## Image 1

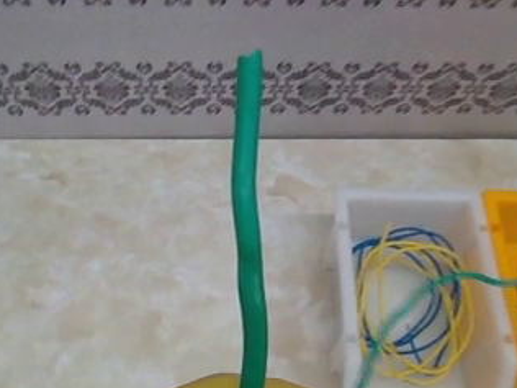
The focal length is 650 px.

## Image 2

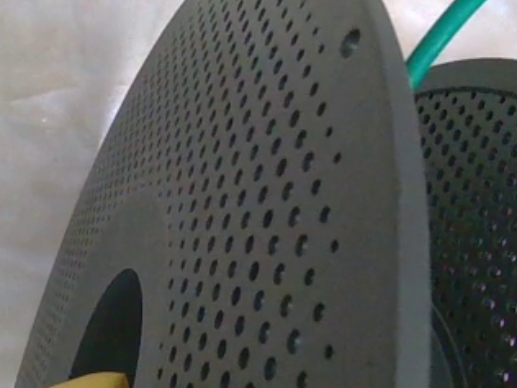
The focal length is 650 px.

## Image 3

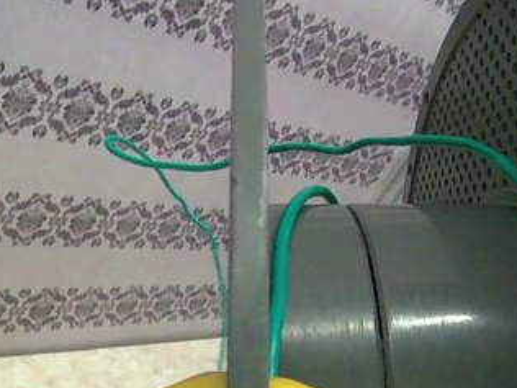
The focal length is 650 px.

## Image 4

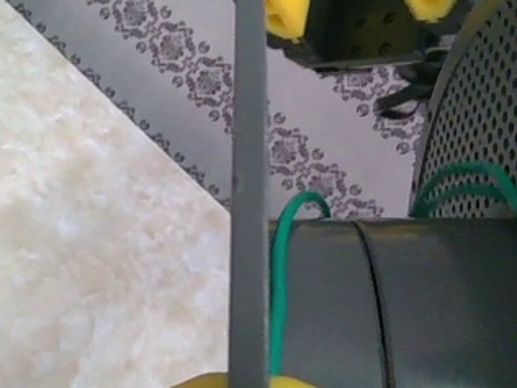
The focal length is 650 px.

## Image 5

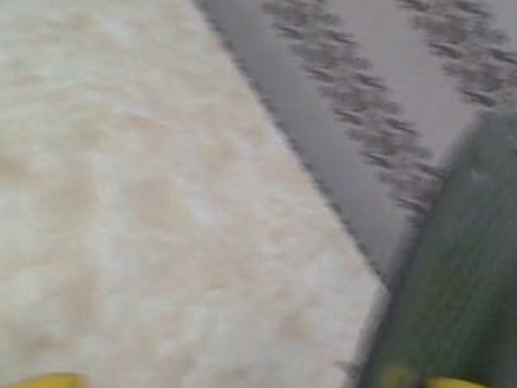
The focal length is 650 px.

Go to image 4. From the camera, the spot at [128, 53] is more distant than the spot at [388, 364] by 65.0 cm.
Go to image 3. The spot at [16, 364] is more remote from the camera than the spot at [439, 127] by 57.0 cm.
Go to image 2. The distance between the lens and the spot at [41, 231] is 22.2 cm.
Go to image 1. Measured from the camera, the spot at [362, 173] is 62.2 cm away.
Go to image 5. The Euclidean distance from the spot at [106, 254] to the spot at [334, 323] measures 25.1 cm.
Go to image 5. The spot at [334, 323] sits 62.8 cm from the camera.
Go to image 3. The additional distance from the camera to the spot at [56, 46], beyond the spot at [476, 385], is 43.6 cm.
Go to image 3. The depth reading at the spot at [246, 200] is 6.6 cm.
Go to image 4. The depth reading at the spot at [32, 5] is 78.5 cm.
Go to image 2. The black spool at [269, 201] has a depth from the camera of 8.6 cm.
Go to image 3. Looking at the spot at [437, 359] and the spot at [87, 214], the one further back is the spot at [87, 214].
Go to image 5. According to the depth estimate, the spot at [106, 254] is 48.1 cm from the camera.
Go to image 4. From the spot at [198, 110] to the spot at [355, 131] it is 18.9 cm.
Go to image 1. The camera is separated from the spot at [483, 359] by 48.6 cm.
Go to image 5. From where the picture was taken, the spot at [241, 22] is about 77.0 cm away.
